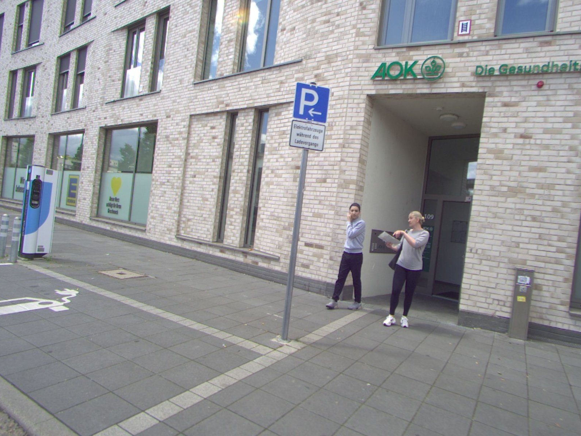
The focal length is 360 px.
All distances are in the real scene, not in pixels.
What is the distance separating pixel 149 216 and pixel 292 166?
18.3 ft

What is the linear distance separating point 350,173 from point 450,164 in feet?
16.6

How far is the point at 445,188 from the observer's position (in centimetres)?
1130

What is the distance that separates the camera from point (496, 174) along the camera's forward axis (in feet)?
18.5

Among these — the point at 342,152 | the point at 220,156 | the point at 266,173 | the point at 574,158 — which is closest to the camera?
the point at 574,158

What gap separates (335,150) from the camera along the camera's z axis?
6934 mm

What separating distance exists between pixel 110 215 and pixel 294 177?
8.60 m

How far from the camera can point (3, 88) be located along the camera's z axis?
2052 centimetres

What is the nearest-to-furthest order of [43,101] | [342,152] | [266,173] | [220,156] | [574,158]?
[574,158] → [342,152] → [266,173] → [220,156] → [43,101]

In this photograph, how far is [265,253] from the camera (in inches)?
314

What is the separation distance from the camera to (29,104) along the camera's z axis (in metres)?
19.2

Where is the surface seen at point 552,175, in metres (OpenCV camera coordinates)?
(4.02, -0.63, 5.30)

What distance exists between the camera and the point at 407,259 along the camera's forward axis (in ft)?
17.1

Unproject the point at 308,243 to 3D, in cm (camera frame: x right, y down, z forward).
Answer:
(37, 49, 718)

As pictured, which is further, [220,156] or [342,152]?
[220,156]

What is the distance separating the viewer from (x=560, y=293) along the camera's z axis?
5168 mm

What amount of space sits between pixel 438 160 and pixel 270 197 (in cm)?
479

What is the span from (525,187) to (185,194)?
26.6ft

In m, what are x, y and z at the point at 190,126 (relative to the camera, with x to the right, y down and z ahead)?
(-2.73, -2.41, 10.11)

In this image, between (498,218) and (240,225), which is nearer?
(498,218)

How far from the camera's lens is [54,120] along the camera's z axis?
16691mm

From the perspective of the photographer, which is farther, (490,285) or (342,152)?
(342,152)

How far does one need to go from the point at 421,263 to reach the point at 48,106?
1858 centimetres
